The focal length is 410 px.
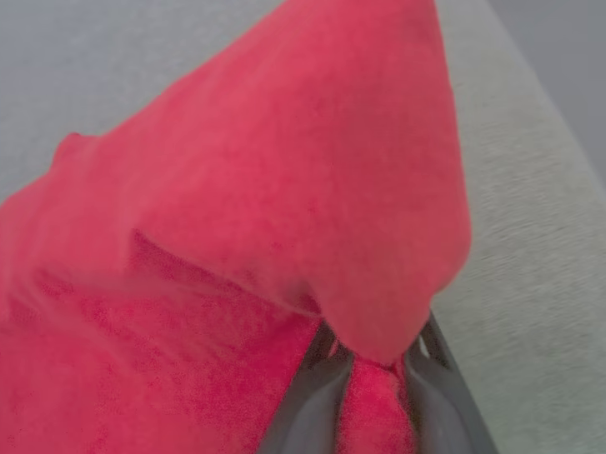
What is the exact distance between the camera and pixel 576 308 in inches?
5.86

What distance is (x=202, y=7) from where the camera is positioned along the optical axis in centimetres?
26.3

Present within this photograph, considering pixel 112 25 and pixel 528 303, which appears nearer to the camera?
pixel 528 303

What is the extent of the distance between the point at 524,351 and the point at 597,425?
35 millimetres

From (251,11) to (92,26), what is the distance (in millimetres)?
96

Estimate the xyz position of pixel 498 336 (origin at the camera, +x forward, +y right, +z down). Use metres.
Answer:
(0.151, 0.077, 0.044)

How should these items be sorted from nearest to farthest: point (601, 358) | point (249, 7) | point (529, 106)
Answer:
point (601, 358)
point (529, 106)
point (249, 7)

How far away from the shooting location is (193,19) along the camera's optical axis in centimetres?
25.9

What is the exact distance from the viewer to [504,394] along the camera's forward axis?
0.143 meters

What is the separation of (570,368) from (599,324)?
0.88 inches

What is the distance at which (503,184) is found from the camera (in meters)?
0.178

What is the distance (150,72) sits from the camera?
24.3 cm

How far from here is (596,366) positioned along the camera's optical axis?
0.139 m

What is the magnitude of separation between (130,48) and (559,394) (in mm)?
280

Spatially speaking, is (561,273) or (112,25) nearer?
(561,273)

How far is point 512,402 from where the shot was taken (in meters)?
0.141

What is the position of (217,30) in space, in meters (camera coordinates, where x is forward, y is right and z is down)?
(0.251, -0.049, -0.115)
